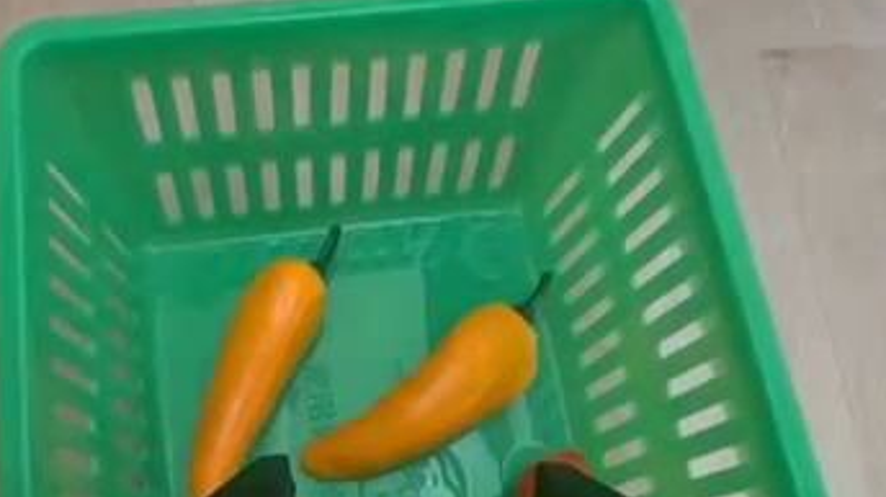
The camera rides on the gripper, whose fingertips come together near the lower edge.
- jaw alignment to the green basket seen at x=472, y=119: 0.014 meters right / 0.041 meters up.
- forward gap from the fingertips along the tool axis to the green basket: 0.073 meters.
